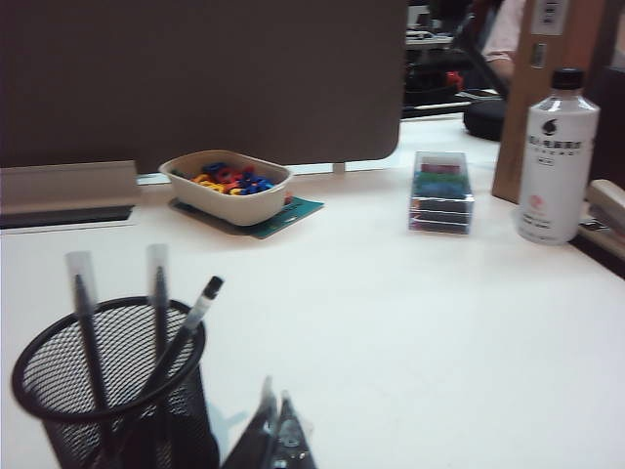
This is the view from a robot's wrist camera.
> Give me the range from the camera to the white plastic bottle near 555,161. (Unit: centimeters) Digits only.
47.2
